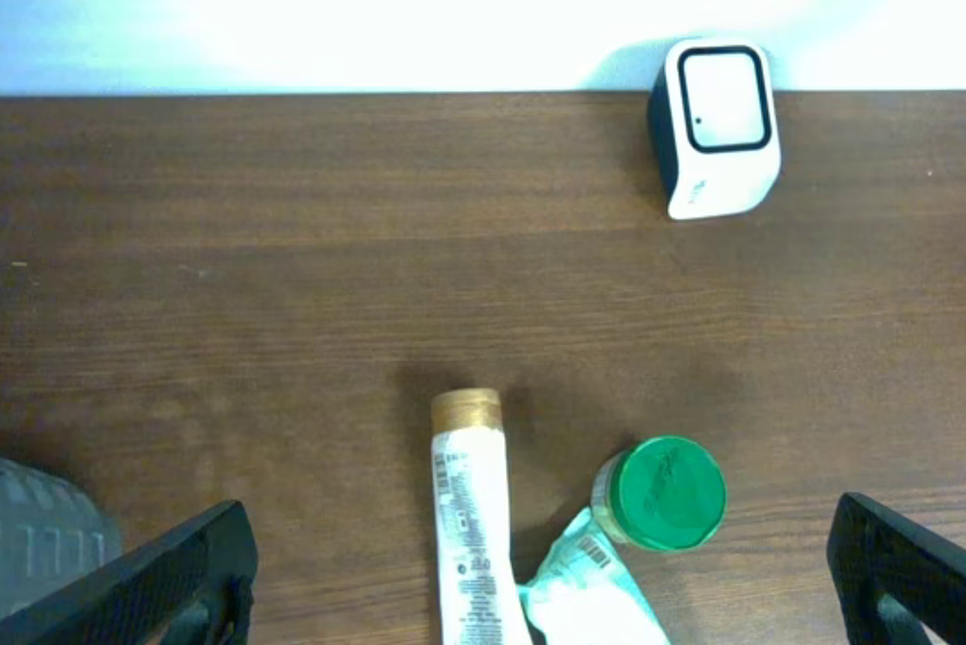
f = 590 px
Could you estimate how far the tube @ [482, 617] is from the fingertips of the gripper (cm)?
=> Approx. 29.1 centimetres.
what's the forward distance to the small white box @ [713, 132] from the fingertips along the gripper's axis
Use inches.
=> Approx. 16.0 inches.
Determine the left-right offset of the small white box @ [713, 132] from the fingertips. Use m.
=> Right: 0.130 metres.
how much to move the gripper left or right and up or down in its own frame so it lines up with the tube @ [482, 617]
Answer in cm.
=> Left: 3.9 centimetres and down: 23.7 centimetres.
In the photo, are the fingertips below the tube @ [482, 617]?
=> No.
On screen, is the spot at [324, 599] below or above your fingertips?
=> Below.
